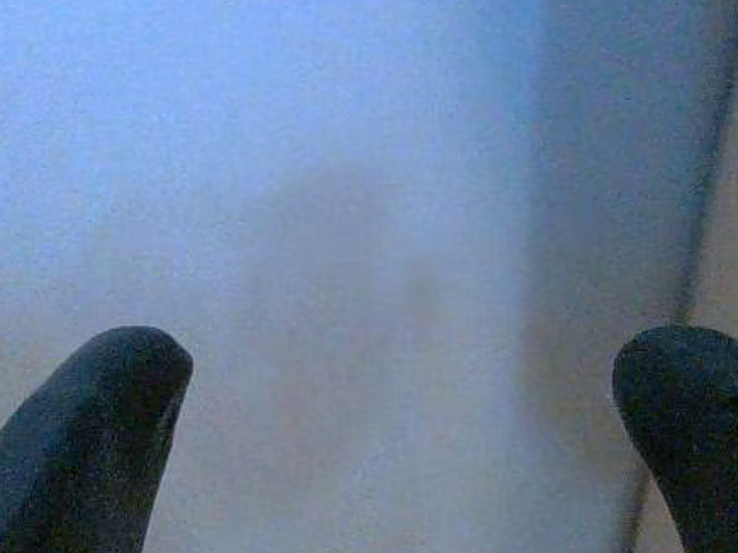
range to pixel (150,119): 30.9 centimeters
distance camera to pixel (211,219): 34.7 centimeters
estimated depth of pixel (279,73): 30.0 centimeters
depth difference (pixel (455,97) farther than pixel (39,541)): 25.5 centimeters
more remote of pixel (660,333) and pixel (282,365): pixel (282,365)
pixel (211,219) ↔ pixel (455,97) distance: 13.4 centimeters
